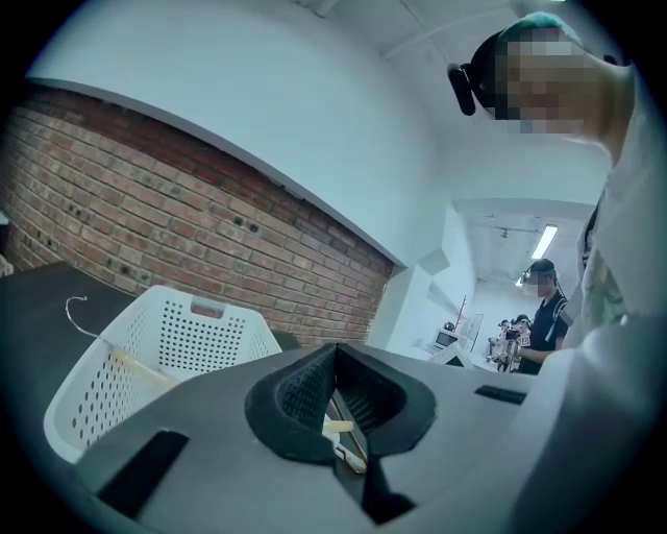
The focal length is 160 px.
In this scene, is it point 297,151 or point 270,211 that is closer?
point 297,151

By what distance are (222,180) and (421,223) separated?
136.9cm

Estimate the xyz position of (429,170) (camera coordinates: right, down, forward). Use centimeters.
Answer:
(92.6, -93.5, 126.6)

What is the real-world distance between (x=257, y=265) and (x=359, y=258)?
627mm

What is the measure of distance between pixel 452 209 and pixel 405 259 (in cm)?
66.6

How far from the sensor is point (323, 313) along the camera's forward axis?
921mm

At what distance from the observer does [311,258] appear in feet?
2.700

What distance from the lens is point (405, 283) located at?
3.805 feet

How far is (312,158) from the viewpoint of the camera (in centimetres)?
59.8

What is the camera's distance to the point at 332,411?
36.4cm

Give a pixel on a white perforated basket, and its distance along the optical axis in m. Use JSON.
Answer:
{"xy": [197, 334], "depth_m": 0.278}

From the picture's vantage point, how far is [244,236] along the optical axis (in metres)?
0.612

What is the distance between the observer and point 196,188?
46.2 centimetres

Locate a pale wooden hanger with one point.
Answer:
(137,365)

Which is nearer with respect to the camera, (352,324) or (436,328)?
(352,324)

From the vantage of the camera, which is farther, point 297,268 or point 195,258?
point 297,268

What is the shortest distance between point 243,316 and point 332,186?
637 millimetres

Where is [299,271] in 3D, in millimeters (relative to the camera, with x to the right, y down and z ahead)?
(-184, 31, 793)

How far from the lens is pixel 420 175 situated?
1.155 meters
